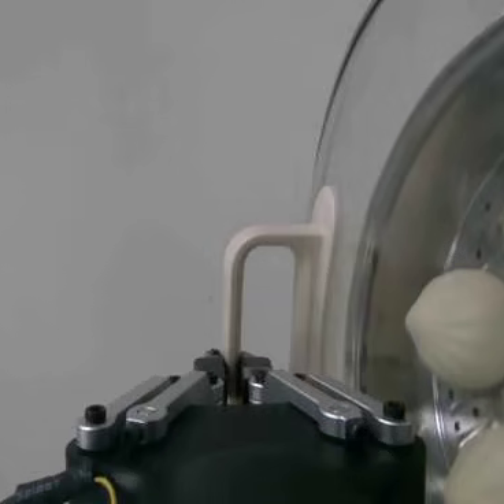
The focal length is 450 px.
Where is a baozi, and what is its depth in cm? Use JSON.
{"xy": [463, 328], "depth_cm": 27.4}
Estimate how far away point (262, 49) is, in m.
0.509
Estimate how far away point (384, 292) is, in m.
0.357
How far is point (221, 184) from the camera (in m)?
0.533
